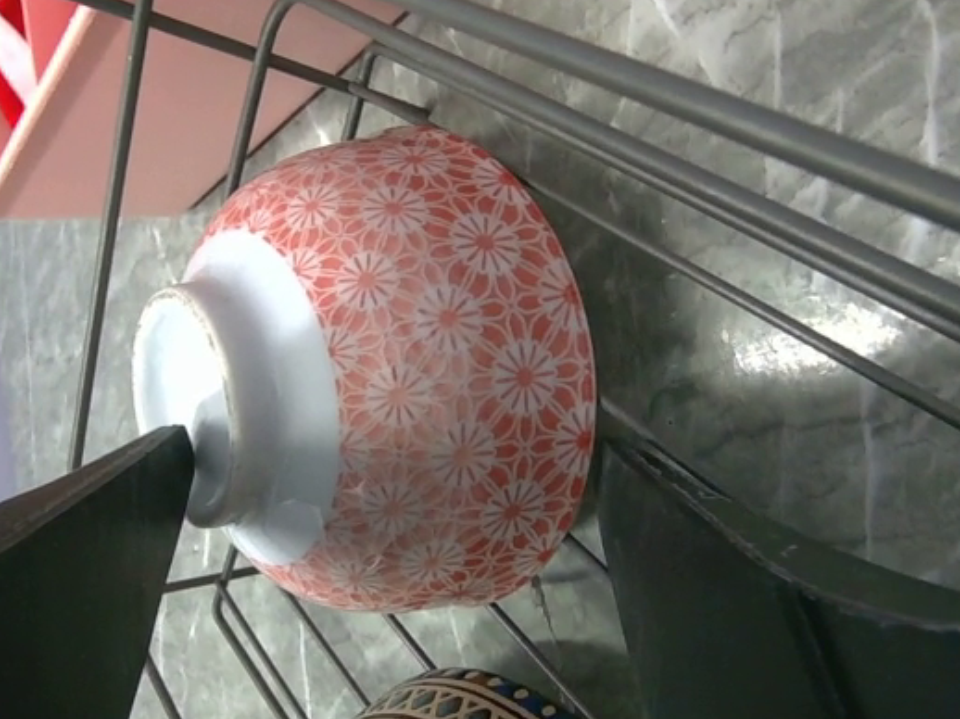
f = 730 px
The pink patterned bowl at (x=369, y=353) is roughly 8 cm across.
